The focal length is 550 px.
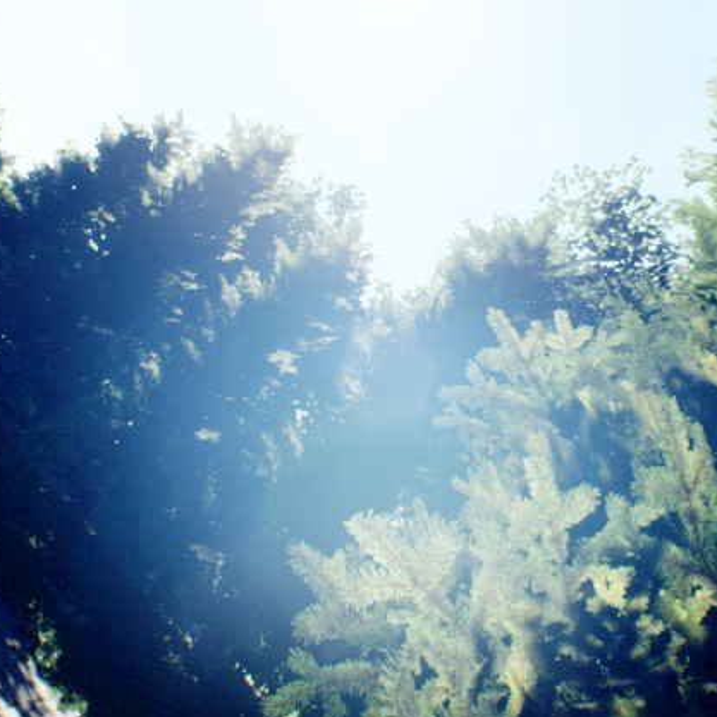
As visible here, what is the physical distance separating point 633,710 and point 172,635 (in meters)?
13.2

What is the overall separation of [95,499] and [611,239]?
897 inches

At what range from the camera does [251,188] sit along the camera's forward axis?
2043 cm

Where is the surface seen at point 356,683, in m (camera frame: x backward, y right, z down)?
(-5.20, 0.00, 2.76)

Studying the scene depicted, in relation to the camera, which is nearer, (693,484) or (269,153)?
(693,484)

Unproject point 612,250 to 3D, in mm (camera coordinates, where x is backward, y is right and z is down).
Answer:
(-24219, 11697, -5066)

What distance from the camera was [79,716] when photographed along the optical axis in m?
8.06

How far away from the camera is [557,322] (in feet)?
25.6

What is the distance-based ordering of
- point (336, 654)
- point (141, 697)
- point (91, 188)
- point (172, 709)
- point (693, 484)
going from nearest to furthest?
point (693, 484)
point (336, 654)
point (141, 697)
point (172, 709)
point (91, 188)

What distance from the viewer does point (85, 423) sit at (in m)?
15.5

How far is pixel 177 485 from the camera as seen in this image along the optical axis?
49.5 ft

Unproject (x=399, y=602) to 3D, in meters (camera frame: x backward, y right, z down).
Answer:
(-5.25, 0.39, 2.13)

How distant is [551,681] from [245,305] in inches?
585

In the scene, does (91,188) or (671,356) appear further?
(91,188)

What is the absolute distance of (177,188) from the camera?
19.4 metres

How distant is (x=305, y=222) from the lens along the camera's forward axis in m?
41.2

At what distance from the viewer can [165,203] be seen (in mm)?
18688

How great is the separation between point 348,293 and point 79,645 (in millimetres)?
11753

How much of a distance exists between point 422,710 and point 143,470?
13.5m

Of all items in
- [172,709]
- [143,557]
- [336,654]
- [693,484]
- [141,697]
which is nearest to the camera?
[693,484]

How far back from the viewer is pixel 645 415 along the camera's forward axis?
5291 mm

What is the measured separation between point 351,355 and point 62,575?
106 feet

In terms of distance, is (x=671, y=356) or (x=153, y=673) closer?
(x=671, y=356)
